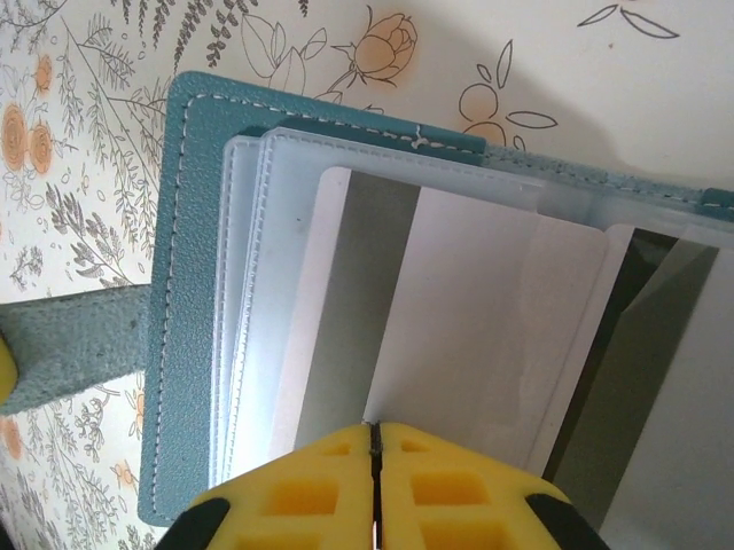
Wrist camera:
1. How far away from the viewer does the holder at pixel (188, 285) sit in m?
0.087 metres
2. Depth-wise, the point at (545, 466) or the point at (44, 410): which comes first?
the point at (545, 466)
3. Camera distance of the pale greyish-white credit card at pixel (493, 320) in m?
0.080 metres
